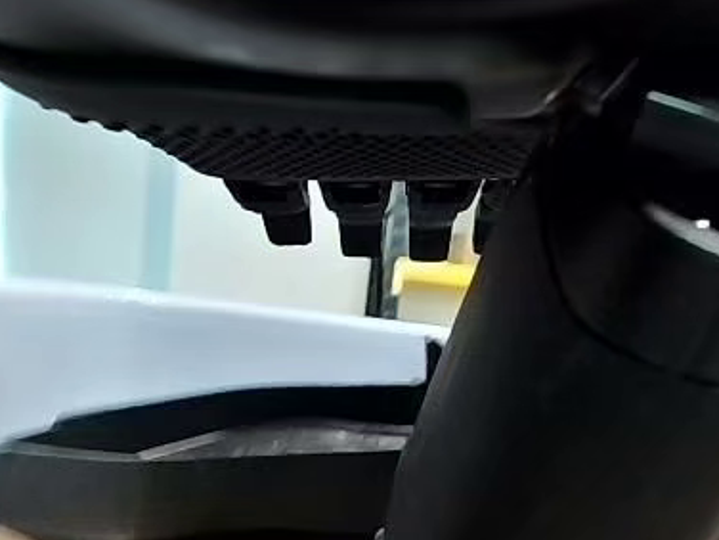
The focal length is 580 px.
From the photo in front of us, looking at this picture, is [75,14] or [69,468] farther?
[69,468]

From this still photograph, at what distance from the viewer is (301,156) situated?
0.268ft

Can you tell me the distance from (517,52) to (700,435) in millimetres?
42

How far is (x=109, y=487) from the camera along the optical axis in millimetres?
206

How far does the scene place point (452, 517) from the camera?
73mm

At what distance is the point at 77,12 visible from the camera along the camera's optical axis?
0.058m

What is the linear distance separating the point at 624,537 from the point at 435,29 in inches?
2.25

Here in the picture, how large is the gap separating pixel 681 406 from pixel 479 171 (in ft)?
0.135

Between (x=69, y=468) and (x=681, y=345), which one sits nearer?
(x=681, y=345)

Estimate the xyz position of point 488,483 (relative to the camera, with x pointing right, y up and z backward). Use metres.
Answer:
(0.015, -0.026, -0.067)

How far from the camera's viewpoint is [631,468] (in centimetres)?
5.8

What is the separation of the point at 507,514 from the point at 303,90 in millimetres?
53

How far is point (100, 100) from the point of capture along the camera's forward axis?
67 mm

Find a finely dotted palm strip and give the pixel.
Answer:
(341,131)

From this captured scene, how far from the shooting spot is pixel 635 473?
2.28 inches

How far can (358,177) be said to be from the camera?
3.52 inches

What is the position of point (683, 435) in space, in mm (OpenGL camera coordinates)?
(32, -17, -56)
